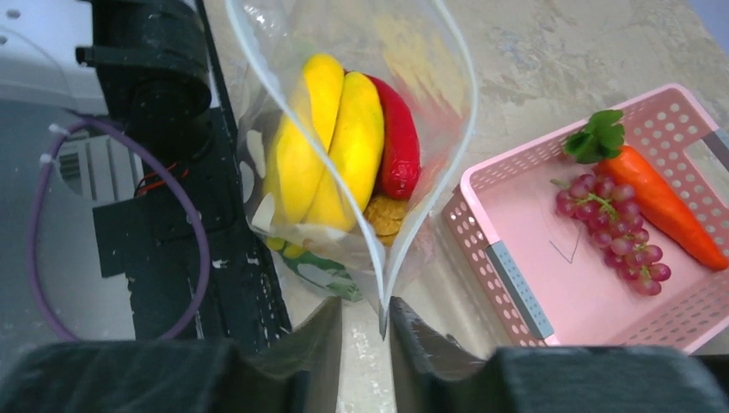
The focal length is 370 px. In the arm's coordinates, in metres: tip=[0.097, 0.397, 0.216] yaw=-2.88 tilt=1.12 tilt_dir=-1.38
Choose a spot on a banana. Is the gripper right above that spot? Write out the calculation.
Banana: pixel (295, 167)
Spot straight below the gripper: (333, 335)
Gap right in the image ~ -0.034 m
Gap up in the image ~ 0.084 m
Image right, in the arm's axes = (cos(yaw), sin(yaw)) = (cos(-2.88), sin(-2.88)) = (-0.966, -0.259)
Image up, in the arm's axes = (-sin(yaw), cos(yaw)) = (0.259, -0.966)
Move = gap right * image right + gap up * image up = -0.034 * (-0.966, -0.259) + 0.084 * (0.259, -0.966) = (0.055, -0.072) m
New position = tip + move = (0.097, 0.397) + (0.055, -0.072) = (0.152, 0.325) m
Distance to move = sqrt(0.055**2 + (-0.072)**2) = 0.091 m
Lined up (within 0.02 m)? 0.091 >= 0.02, so no
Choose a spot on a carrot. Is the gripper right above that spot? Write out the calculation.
Carrot: pixel (664, 210)
Spot straight below the gripper: (333, 335)
Gap right in the image ~ 0.350 m
Gap up in the image ~ 0.124 m
Image right, in the arm's axes = (cos(yaw), sin(yaw)) = (cos(-2.88), sin(-2.88)) = (-0.966, -0.259)
Image up, in the arm's axes = (-sin(yaw), cos(yaw)) = (0.259, -0.966)
Move = gap right * image right + gap up * image up = 0.350 * (-0.966, -0.259) + 0.124 * (0.259, -0.966) = (-0.306, -0.210) m
New position = tip + move = (0.097, 0.397) + (-0.306, -0.210) = (-0.209, 0.187) m
Distance to move = sqrt((-0.306)**2 + (-0.210)**2) = 0.371 m
Lined up (within 0.02 m)? 0.371 >= 0.02, so no
